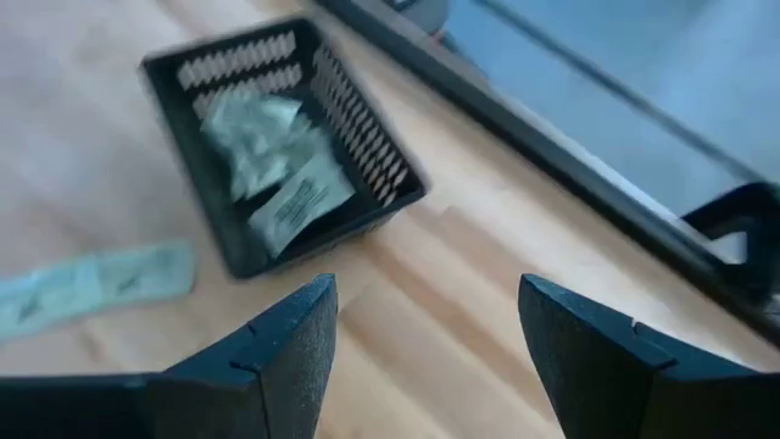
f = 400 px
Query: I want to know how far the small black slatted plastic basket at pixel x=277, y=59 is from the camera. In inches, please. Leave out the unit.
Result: 10.8
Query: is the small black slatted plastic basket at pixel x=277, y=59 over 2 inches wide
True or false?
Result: true
